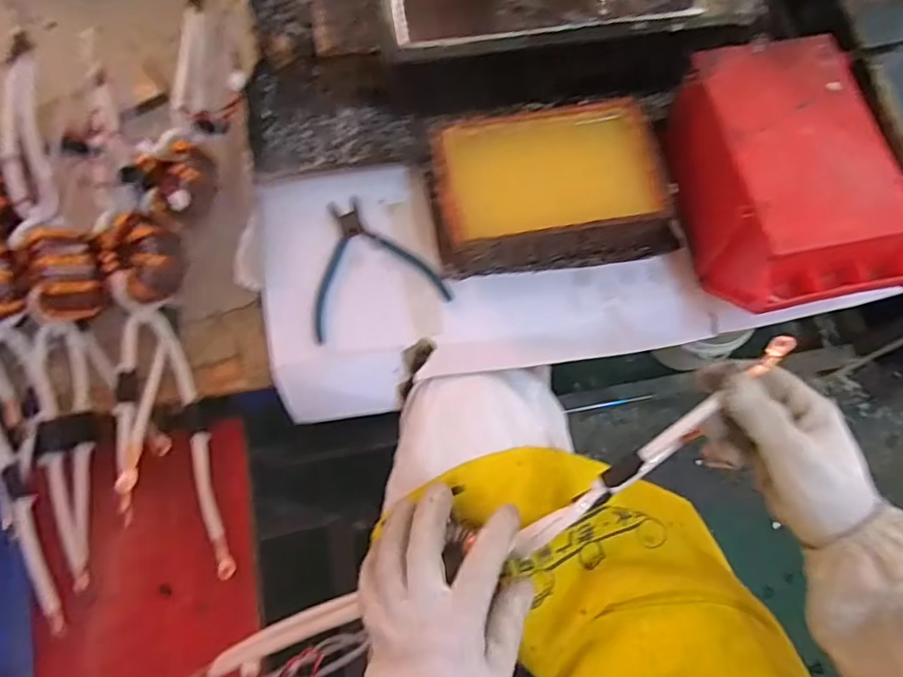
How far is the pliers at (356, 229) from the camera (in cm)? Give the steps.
Edges: (328, 206), (451, 299)
Actual span across the view ≈ 14.6 cm
Span in the image = √((451 − 328)² + (299 − 206)²) = 154 px
Focal length ≈ 580 px
Depth = focal length × actual span / span in the image = 580 × 14.6 / 154 = 55.0 cm
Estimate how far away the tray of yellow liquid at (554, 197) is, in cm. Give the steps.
Edges: (434, 203), (665, 173)
Actual span across the view ≈ 22.1 cm
Span in the image = √((665 − 434)² + (203 − 173)²) = 233 px
Depth = focal length × actual span / span in the image = 580 × 22.1 / 233 = 55.0 cm
